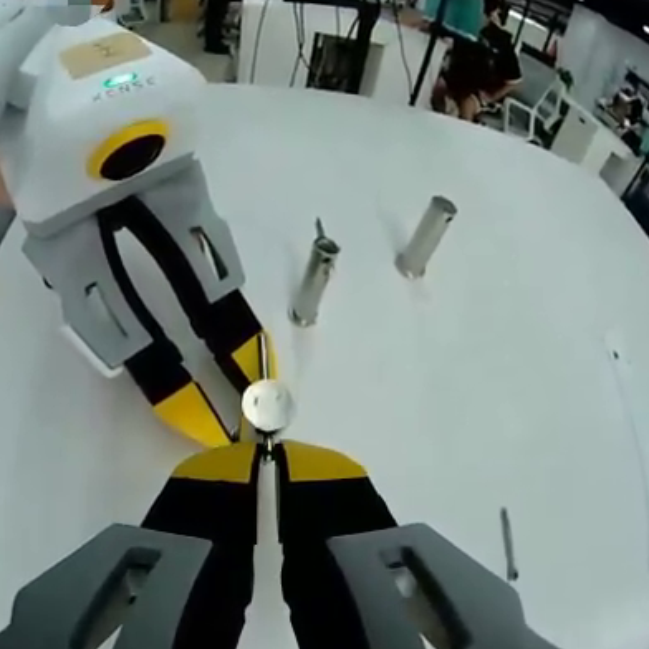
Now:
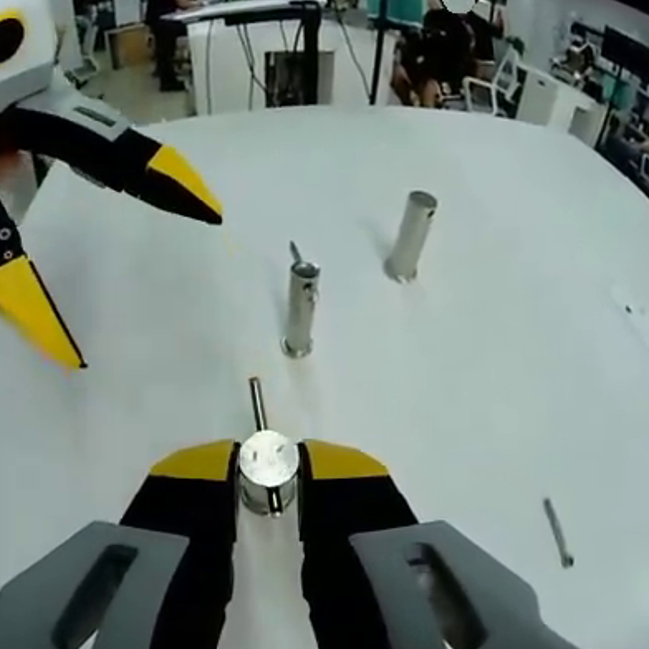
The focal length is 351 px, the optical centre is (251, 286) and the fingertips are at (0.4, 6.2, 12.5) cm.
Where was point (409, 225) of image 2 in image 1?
[426, 226]
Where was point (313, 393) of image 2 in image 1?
[310, 361]
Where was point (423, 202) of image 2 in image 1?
[443, 208]
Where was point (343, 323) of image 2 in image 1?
[350, 303]
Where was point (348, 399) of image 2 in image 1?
[341, 373]
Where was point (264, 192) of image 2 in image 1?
[295, 167]
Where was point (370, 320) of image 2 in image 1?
[374, 305]
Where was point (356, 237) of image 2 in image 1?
[375, 226]
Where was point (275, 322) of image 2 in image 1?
[287, 286]
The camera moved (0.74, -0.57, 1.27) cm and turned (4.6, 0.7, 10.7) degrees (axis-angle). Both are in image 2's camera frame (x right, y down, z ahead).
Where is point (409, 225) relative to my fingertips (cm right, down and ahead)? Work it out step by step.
In image 1: (426, 226)
Lens distortion: too large to triangulate
Depth by eye ~ 20.7 cm
Right of the camera ~ 10.2 cm
Down from the camera ~ -3.9 cm
From the fingertips = (right, down, depth) - fingertips = (10.2, -3.9, 20.7) - (0.4, 6.2, 12.5) = (9.8, -10.1, 8.2) cm
Would closing now pinch that exact spot? no
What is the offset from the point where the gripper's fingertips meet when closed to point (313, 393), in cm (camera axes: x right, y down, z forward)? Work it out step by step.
In image 1: (310, 361)
Lens distortion: too large to triangulate
Depth by eye ~ 18.2 cm
Right of the camera ~ 3.4 cm
Down from the camera ~ 5.8 cm
From the fingertips = (right, down, depth) - fingertips = (3.4, 5.8, 18.2) - (0.4, 6.2, 12.5) = (3.0, -0.4, 5.7) cm
Would closing now pinch that exact spot? no
